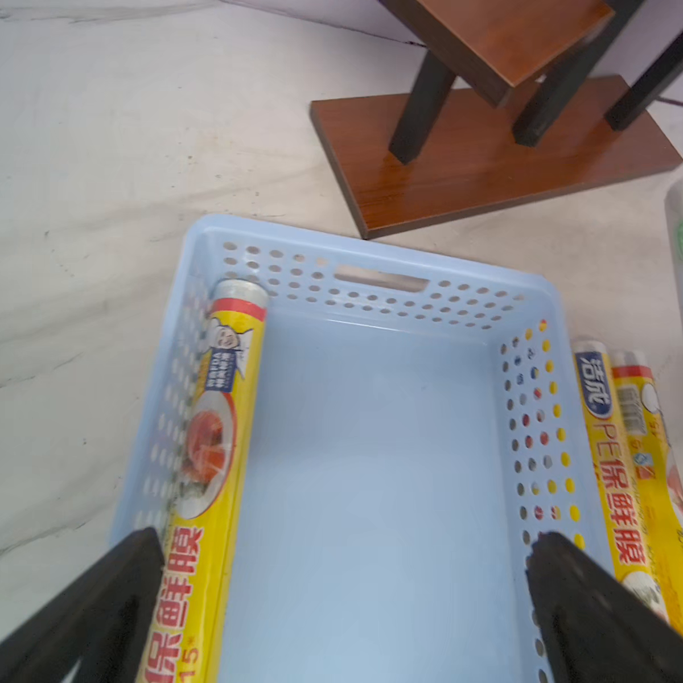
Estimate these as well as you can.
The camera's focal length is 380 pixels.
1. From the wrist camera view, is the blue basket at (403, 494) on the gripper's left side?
No.
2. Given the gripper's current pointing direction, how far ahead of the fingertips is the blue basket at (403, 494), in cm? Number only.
13.8
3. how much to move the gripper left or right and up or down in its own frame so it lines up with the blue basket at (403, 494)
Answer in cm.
3.7 to the right, then 13.4 down
